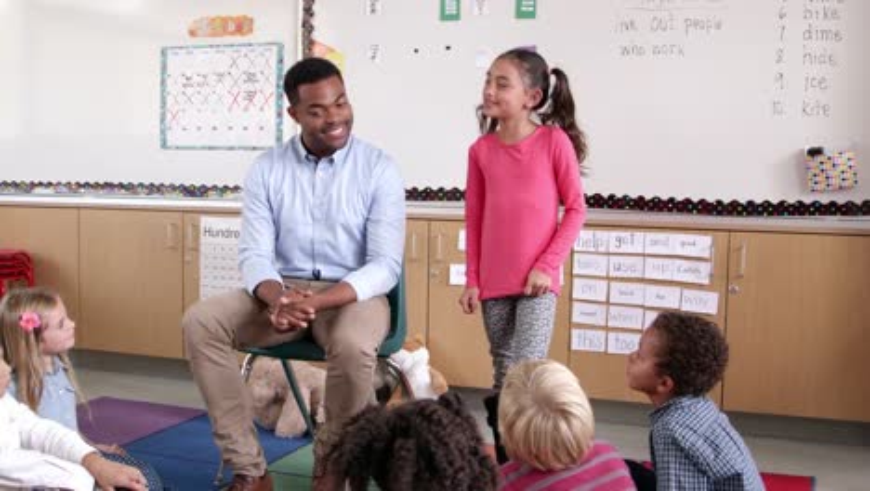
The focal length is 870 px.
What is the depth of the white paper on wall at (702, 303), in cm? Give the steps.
Endpoints: (680, 299), (718, 303)
True size ≈ 13.7 cm
Size in the image = sqrt((718 - 680)^2 + (303 - 299)^2) = 38 px
Distance = focal length * true size / size in the image = 870 * 13.7 / 38 = 313.7 cm
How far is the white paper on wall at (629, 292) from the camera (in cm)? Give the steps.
Endpoints: (609, 292), (644, 294)
True size ≈ 13.0 cm
Size in the image = sqrt((644 - 609)^2 + (294 - 292)^2) = 35 px
Distance = focal length * true size / size in the image = 870 * 13.0 / 35 = 323.1 cm
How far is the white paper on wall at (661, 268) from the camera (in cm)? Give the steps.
Endpoints: (644, 270), (675, 270)
True size ≈ 11.3 cm
Size in the image = 675 - 644 = 31 px
Distance = focal length * true size / size in the image = 870 * 11.3 / 31 = 317.1 cm
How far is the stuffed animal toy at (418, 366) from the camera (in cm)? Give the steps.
Endpoints: (418, 337), (418, 398)
True size ≈ 22.6 cm
Size in the image = 398 - 337 = 61 px
Distance = focal length * true size / size in the image = 870 * 22.6 / 61 = 322.3 cm
